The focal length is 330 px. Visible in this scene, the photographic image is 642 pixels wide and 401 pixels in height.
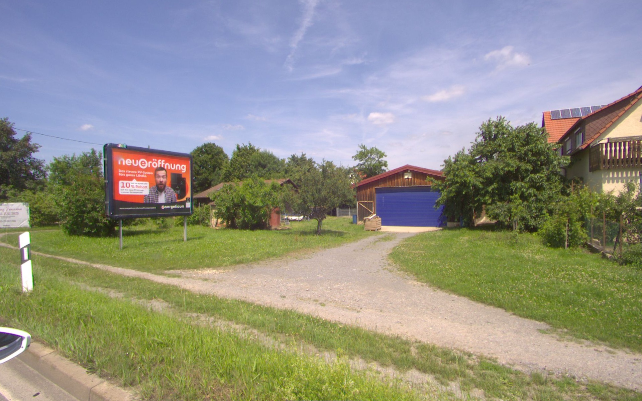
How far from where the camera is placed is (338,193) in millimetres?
19884

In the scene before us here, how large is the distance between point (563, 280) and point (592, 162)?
13049 mm

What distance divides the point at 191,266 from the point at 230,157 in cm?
5765

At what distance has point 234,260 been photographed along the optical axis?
1133cm

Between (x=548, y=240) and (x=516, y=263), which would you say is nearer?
(x=516, y=263)

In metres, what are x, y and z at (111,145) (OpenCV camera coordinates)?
(-8.13, -2.29, 12.71)

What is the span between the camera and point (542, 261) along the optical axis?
970 cm

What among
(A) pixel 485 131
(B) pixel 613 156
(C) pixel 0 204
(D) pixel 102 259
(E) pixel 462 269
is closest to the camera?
(E) pixel 462 269

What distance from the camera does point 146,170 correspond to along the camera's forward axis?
1396 centimetres

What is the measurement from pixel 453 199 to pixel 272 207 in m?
11.9

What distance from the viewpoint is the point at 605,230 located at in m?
13.7

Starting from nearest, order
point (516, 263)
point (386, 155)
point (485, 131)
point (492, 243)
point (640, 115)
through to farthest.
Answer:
1. point (516, 263)
2. point (492, 243)
3. point (640, 115)
4. point (485, 131)
5. point (386, 155)

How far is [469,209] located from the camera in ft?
70.1

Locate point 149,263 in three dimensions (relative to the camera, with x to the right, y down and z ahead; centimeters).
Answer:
(-549, 175, 1046)

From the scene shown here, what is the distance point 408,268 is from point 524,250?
214 inches

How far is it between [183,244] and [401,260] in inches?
366

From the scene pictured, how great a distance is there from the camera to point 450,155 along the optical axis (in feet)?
71.3

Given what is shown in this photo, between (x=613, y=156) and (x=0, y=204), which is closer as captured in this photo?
(x=613, y=156)

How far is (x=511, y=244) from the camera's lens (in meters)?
13.0

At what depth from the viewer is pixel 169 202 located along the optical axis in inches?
585

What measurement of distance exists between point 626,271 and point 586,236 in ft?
12.3

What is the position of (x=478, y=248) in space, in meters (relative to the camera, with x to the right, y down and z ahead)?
(6.04, 1.53, 12.58)

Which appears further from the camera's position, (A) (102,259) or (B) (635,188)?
(B) (635,188)
